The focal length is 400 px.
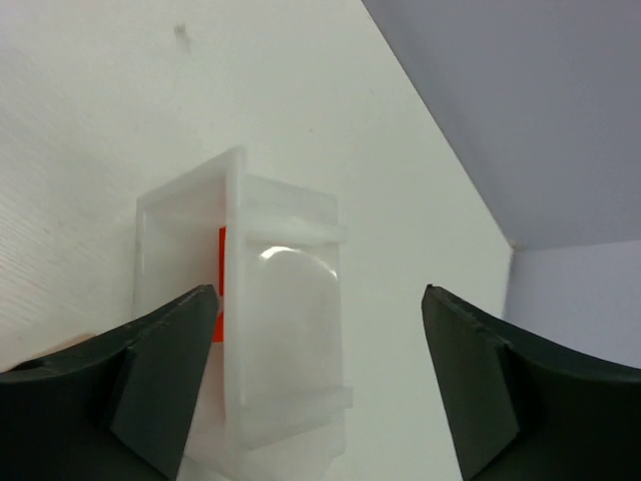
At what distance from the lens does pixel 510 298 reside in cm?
73.2

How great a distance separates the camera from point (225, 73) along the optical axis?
31.8 cm

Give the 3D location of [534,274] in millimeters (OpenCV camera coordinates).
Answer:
(406, 65, 732)

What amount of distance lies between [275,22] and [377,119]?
0.163 meters

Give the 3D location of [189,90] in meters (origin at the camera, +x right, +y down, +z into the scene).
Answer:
(-0.095, -0.111, 0.293)

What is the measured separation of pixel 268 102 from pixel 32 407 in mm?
326

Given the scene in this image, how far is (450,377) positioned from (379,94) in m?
0.425

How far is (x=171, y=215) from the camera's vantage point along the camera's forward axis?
271mm

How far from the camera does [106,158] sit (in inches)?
9.63

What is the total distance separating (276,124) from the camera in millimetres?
352

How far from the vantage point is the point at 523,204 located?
2.244ft

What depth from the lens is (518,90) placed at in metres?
0.533

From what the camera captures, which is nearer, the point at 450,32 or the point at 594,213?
the point at 450,32

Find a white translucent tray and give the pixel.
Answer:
(285,331)

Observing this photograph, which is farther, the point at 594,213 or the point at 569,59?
the point at 594,213

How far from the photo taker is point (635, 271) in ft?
2.062

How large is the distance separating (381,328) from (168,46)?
329 millimetres
